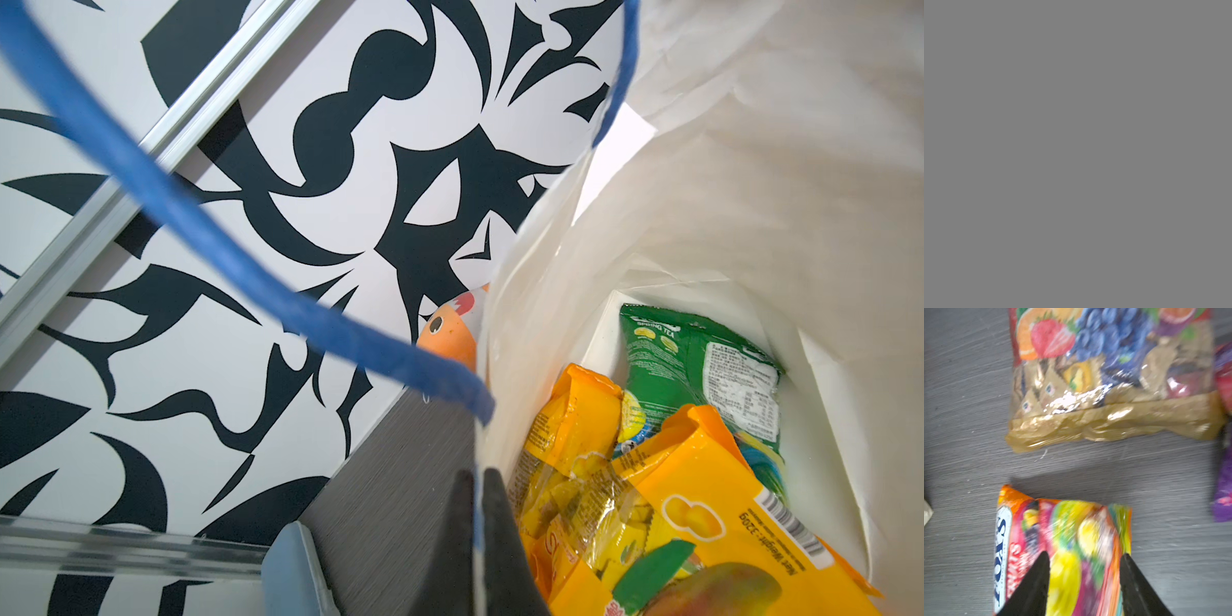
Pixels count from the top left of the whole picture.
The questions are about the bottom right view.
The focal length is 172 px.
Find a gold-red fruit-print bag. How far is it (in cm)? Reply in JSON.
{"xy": [1110, 374], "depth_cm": 14.0}
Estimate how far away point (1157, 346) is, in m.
0.13
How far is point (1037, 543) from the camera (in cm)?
13.5
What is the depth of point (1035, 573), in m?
0.07
